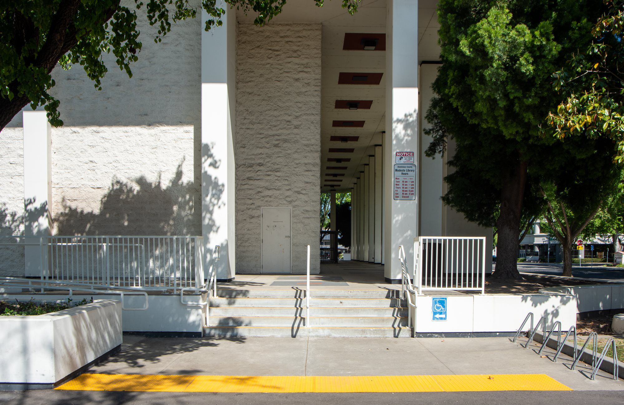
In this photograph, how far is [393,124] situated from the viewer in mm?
11047

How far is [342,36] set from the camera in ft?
49.2

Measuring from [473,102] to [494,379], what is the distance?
592cm

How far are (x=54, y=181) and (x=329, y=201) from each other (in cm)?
4913

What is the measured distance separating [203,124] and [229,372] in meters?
6.28

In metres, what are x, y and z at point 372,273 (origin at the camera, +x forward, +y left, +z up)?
(14.25, -1.85, -2.17)

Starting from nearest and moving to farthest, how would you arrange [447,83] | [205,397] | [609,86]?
[205,397] < [609,86] < [447,83]

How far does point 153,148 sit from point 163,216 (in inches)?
69.2

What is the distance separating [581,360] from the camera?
22.8ft

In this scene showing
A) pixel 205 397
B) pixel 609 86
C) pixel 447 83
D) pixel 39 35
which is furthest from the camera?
pixel 447 83

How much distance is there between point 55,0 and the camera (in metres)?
6.47

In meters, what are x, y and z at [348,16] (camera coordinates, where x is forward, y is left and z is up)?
(13.65, -1.07, 5.42)

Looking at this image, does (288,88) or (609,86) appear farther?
(288,88)

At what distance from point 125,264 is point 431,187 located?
10117 millimetres

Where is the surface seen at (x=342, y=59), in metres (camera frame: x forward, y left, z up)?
(16.58, -1.07, 5.07)

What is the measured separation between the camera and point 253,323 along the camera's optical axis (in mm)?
8789

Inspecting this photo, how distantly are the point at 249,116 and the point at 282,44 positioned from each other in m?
2.41

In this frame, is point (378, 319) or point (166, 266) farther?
point (166, 266)

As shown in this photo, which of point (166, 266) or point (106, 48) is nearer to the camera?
point (106, 48)

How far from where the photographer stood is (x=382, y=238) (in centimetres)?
2569

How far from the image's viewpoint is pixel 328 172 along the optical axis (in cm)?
3650

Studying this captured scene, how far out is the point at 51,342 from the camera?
566cm

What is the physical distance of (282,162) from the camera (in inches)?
544
